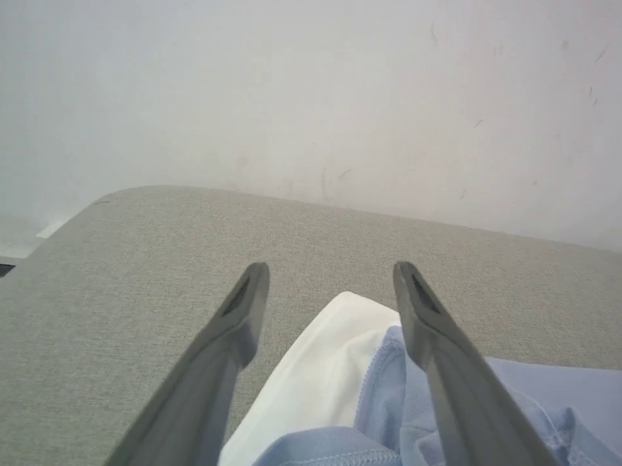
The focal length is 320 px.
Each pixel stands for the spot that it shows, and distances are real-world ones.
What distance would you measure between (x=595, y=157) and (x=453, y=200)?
26.1 cm

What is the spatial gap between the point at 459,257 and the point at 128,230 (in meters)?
0.362

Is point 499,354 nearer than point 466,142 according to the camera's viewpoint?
Yes

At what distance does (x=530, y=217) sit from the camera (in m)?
0.603

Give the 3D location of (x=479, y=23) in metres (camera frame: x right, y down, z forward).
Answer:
(0.233, -0.294, 0.408)

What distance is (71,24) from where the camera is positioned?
1.520ft

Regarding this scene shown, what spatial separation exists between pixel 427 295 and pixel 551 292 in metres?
0.321

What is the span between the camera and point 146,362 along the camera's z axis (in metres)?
0.220

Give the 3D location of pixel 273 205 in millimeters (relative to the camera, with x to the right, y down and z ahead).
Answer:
(-49, -36, 424)

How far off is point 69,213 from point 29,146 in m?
0.149

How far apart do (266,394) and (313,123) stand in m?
0.430

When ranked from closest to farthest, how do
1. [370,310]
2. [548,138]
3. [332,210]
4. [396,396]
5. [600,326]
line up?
1. [396,396]
2. [370,310]
3. [600,326]
4. [332,210]
5. [548,138]

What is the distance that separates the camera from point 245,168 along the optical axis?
59.4 cm

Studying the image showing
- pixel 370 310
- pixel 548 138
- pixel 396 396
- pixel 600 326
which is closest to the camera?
pixel 396 396

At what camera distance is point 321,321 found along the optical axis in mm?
237

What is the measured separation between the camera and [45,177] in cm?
63.8

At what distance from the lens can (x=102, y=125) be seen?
1.847ft

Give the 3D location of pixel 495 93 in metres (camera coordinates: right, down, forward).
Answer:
(0.290, -0.220, 0.464)

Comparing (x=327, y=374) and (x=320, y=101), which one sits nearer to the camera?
(x=327, y=374)

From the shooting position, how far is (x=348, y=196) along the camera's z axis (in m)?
0.609

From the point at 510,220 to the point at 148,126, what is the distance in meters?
0.701

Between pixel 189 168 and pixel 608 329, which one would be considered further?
pixel 189 168

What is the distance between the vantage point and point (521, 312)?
0.927 feet
